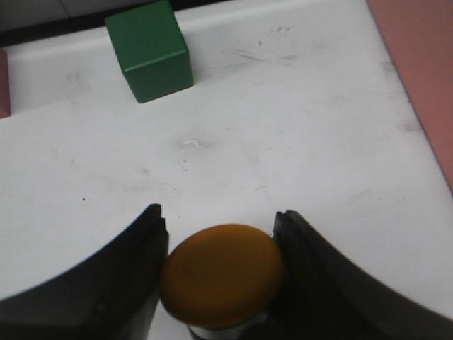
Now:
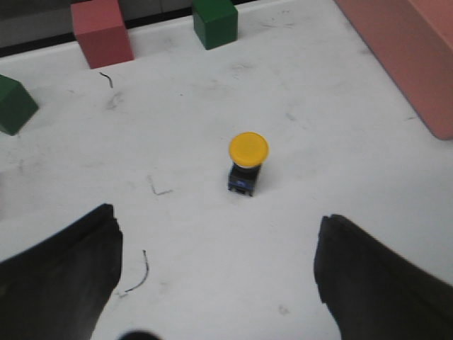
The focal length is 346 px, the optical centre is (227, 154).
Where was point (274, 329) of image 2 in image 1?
out of view
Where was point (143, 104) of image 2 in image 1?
[14, 214]
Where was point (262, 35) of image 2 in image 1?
[239, 77]
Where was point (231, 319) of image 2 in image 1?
out of view
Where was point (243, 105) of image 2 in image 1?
[188, 227]
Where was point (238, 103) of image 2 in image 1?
[182, 222]
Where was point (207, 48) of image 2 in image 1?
[140, 101]
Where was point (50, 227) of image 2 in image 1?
out of view
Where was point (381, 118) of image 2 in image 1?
[423, 273]
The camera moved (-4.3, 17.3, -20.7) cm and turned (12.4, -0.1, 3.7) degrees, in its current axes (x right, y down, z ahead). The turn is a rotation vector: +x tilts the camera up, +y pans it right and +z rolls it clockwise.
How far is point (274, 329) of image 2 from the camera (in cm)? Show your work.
Same point in image 1: out of view, so can't triangulate
Estimated depth ≈ 32.0 cm
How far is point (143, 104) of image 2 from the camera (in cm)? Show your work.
Same point in image 1: (14, 214)
Lens distortion: small
Corrected for the turn = (14, 214) rotated by (-12.4, 0.1, -3.7) degrees = (7, 310)
Disparity in y = 310 - 104 = 206 px
Pixels from centre = 310 - 154 = 156 px
Depth = (focal length · move down - pixels from centre · move ahead) / disparity = (346 · 17.3 - 156 · (-20.7)) / 206 = (5985.8 - (-3229.2)) / 206 = 9215 / 206 = 44.7 cm
